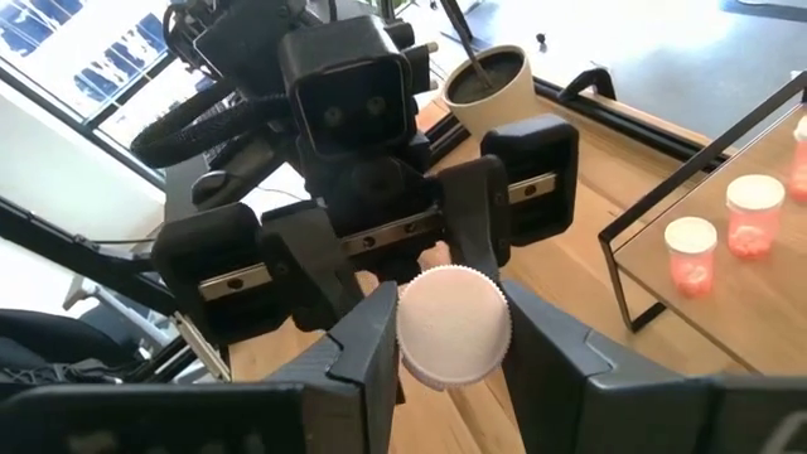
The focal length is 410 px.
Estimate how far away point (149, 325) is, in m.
1.618
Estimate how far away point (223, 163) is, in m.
1.073
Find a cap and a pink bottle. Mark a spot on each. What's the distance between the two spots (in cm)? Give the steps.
Cap: at (452, 322), depth ≈ 9.3 cm
Pink bottle: at (690, 232), depth ≈ 25.1 cm
Offset across the image ≈ 16.5 cm
Depth offset = 25.1 - 9.3 = 15.8 cm
Distance = √(offset across the image² + depth offset²) = √(16.5² + 15.8²) = 22.8 cm
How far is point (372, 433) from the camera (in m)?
0.066
